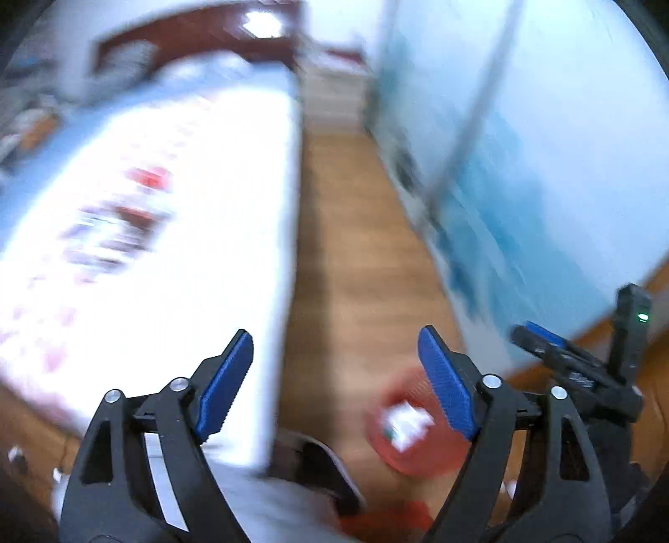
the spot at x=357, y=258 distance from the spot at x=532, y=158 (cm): 73
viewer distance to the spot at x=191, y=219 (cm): 35
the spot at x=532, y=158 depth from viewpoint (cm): 51
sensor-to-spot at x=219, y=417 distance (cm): 7
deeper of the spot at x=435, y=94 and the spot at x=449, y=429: spot at x=435, y=94
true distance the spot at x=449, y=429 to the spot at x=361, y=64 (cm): 207
